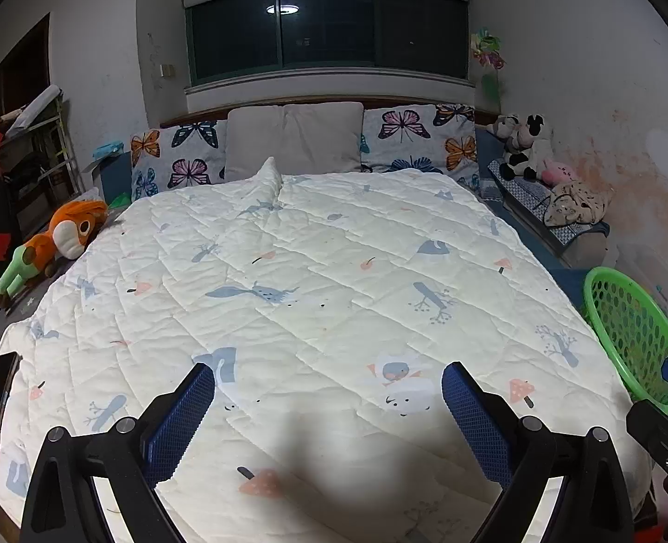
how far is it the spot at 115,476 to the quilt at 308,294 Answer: 253 millimeters.
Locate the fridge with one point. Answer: Can't see any fridge.
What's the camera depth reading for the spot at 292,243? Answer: 365 millimeters.
